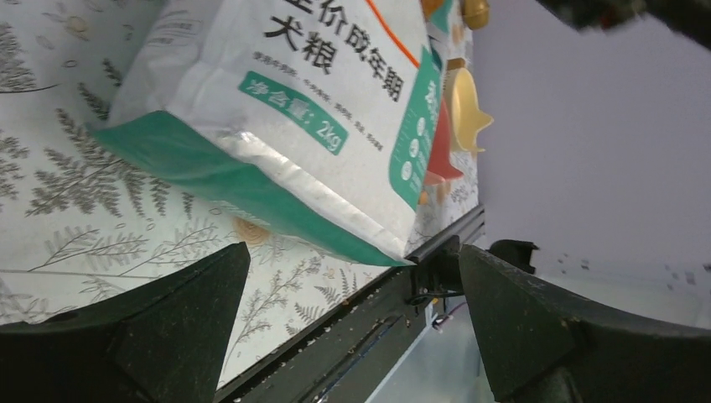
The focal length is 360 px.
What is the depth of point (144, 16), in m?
0.213
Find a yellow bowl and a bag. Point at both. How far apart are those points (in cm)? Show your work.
Yellow bowl: at (472, 121), depth ≈ 61.3 cm
Bag: at (275, 111), depth ≈ 15.5 cm
Offset across the image ≈ 25.3 cm
Depth offset = 61.3 − 15.5 = 45.8 cm
Straight-line distance = √(offset across the image² + depth offset²) = √(25.3² + 45.8²) = 52.3 cm
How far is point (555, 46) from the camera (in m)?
0.708
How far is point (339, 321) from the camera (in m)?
0.386
